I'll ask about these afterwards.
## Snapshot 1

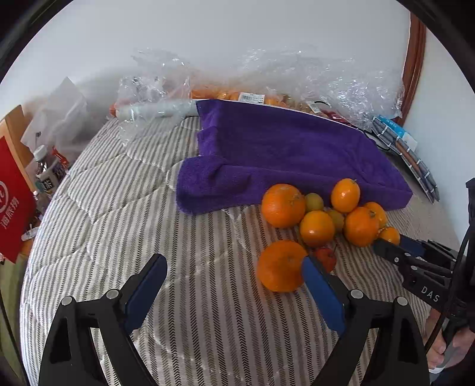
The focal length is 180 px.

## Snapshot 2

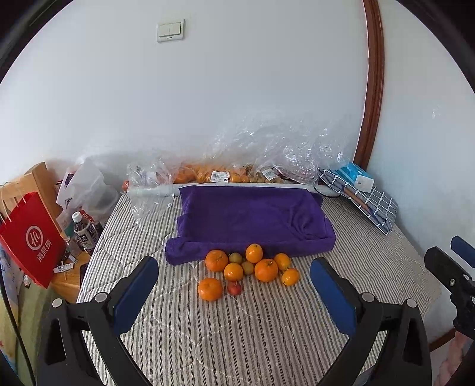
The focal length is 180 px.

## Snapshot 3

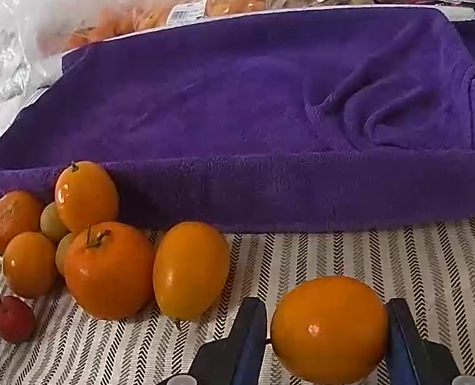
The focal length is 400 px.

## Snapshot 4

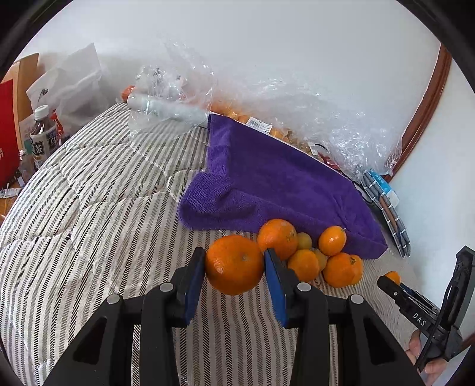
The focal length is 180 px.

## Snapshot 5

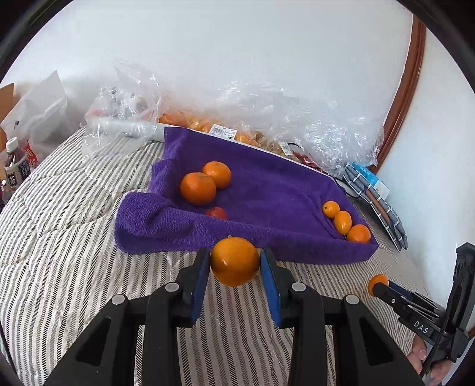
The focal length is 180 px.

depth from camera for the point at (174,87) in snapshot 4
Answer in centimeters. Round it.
25 centimeters
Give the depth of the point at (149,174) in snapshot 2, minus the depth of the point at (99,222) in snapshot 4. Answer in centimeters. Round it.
34 centimeters
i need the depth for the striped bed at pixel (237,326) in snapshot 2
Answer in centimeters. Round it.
24 centimeters
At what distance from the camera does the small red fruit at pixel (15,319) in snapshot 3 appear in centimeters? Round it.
17 centimeters
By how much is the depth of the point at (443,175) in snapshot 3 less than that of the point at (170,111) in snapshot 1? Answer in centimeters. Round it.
11 centimeters
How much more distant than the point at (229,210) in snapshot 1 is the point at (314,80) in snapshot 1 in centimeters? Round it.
18 centimeters
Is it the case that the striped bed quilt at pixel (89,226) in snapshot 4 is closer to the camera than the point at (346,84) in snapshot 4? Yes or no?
yes
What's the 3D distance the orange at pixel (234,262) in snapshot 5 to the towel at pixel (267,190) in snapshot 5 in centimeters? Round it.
19 centimeters
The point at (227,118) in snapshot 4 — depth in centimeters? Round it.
30 centimeters
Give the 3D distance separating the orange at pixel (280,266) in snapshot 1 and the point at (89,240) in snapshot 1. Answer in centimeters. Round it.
17 centimeters
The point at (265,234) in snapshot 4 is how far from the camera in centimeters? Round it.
17 centimeters
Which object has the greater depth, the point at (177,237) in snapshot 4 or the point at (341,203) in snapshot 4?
the point at (341,203) in snapshot 4
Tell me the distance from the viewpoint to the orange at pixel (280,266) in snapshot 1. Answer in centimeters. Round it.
12 centimeters
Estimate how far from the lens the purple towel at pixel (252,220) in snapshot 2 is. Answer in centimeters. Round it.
44 centimeters
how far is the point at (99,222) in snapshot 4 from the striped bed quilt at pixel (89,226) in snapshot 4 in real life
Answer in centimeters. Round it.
1 centimeter
